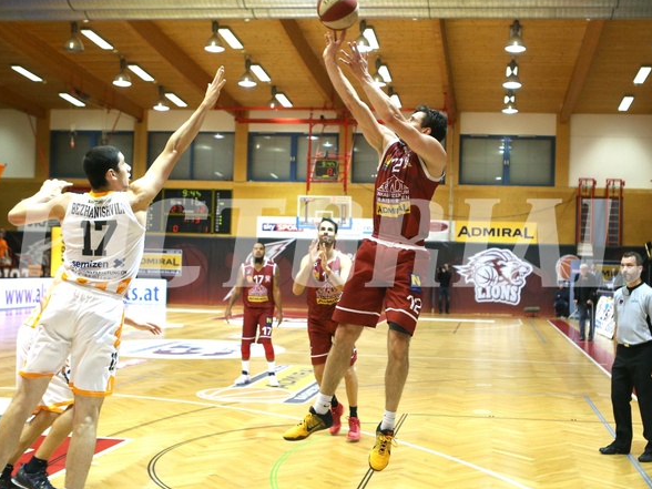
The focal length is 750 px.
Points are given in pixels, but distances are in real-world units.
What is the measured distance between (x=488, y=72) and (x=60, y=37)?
1311cm

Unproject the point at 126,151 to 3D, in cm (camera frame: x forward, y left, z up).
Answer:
(2992, 795, 372)

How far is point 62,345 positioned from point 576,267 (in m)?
24.1

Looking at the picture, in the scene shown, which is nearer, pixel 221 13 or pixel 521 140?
pixel 221 13

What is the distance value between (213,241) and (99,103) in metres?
6.54

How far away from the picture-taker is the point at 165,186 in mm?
29318

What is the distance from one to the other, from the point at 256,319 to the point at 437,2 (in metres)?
7.89

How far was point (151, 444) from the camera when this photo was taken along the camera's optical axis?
22.7 ft

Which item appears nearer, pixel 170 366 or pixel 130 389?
pixel 130 389

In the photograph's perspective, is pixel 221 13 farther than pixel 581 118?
No

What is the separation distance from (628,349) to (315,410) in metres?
3.73

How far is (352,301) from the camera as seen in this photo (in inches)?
198

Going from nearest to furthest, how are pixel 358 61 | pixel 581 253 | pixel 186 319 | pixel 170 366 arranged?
1. pixel 358 61
2. pixel 170 366
3. pixel 186 319
4. pixel 581 253

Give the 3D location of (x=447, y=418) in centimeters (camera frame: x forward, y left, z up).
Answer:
(856, -139, -199)

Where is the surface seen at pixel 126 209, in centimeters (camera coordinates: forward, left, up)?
(460, 122, 22)

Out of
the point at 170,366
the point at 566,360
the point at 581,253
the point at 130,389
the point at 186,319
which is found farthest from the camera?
the point at 581,253

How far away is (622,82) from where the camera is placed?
2371 centimetres

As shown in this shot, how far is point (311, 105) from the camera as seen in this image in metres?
28.1

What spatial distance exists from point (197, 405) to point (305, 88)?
62.1ft

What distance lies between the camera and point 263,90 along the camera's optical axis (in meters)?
26.9

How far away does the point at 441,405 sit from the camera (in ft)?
30.9

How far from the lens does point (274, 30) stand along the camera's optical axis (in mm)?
20607

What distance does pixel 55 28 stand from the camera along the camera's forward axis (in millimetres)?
21245
